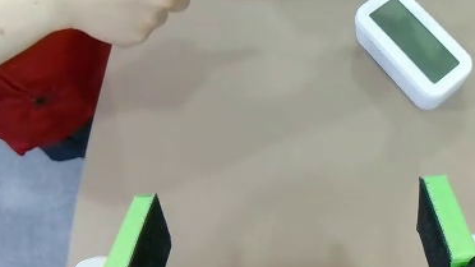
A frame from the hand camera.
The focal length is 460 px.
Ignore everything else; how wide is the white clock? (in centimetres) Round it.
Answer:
8 cm
